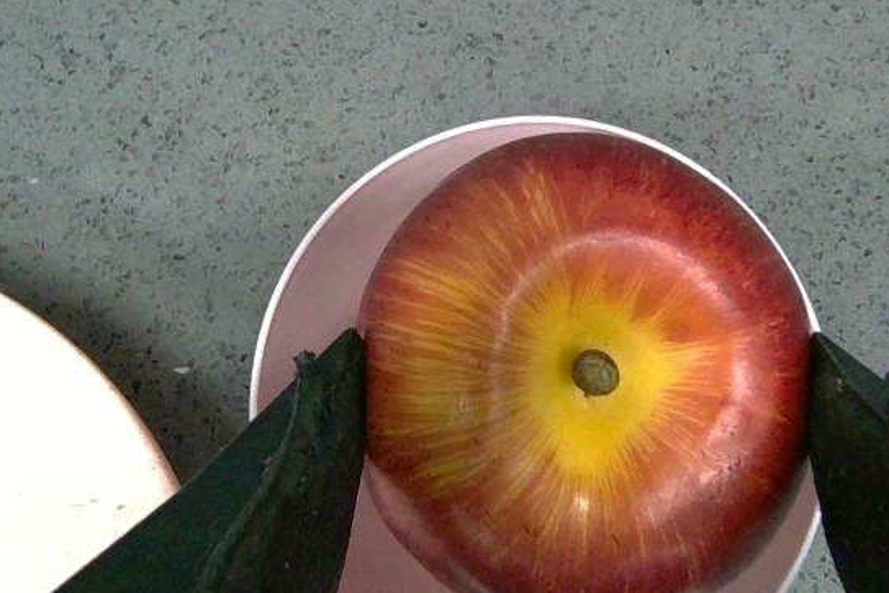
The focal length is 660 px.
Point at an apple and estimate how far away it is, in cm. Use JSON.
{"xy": [586, 326], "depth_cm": 9.1}
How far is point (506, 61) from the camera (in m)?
0.21
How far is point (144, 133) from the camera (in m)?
0.19
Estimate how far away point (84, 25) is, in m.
0.20
